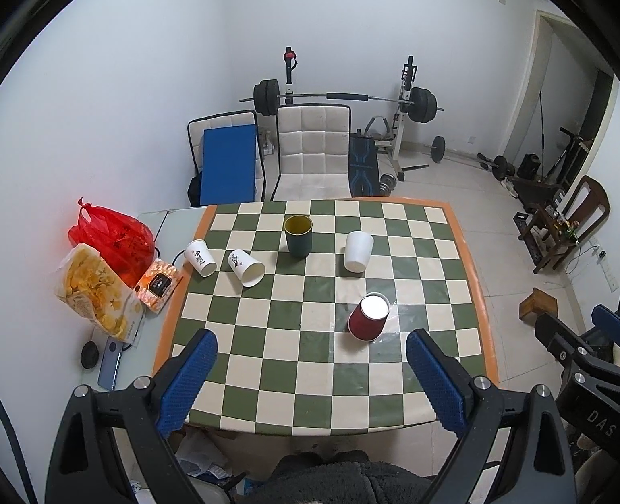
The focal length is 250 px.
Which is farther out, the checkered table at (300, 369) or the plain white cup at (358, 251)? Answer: The plain white cup.
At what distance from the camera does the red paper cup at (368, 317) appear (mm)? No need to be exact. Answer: About 470 millimeters.
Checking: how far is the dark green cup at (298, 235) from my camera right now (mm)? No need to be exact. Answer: About 601 millimeters.
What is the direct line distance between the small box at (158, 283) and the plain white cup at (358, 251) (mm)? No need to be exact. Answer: About 545 millimeters.
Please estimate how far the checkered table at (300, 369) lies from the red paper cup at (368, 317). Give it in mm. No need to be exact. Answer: About 193 millimeters.
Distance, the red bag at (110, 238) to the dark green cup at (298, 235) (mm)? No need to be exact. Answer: About 541 millimeters.
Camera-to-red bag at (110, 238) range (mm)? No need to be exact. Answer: About 535 millimeters.
